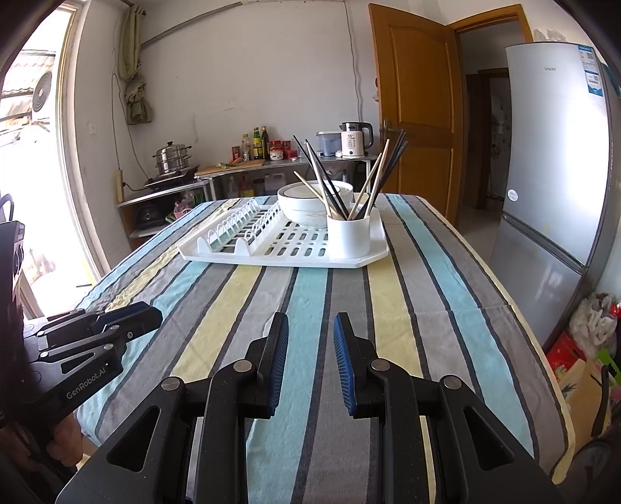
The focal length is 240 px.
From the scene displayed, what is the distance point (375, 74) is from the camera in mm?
1456

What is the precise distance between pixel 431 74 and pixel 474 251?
1665 millimetres

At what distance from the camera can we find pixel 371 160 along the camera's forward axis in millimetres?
1394

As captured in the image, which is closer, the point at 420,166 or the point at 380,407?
the point at 380,407

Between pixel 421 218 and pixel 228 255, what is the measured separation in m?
0.43

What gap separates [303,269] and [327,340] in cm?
14.1

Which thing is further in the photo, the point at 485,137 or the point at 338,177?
the point at 485,137

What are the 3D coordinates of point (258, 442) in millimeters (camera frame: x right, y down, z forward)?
(-39, 144, 145)

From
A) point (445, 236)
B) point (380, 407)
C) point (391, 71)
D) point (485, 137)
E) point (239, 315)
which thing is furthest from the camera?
point (485, 137)

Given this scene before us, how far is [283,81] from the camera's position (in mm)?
1440

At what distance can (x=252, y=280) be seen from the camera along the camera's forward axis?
1.134ft

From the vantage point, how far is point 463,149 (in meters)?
1.49

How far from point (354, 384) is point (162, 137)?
2136mm

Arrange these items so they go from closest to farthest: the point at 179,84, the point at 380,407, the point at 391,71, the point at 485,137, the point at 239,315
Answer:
the point at 380,407, the point at 239,315, the point at 391,71, the point at 179,84, the point at 485,137

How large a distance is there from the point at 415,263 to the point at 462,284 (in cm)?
8.6

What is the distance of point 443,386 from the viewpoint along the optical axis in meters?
0.06

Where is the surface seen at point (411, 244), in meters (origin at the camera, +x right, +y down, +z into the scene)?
(0.190, -0.029, 0.411)

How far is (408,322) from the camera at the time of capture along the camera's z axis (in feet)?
0.82

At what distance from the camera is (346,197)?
442mm

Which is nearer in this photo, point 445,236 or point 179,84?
point 445,236

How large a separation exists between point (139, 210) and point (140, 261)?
1.39 metres

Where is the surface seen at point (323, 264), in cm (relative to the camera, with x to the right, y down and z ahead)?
(2.2, 0.5, 34.4)

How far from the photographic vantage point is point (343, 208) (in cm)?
38.4
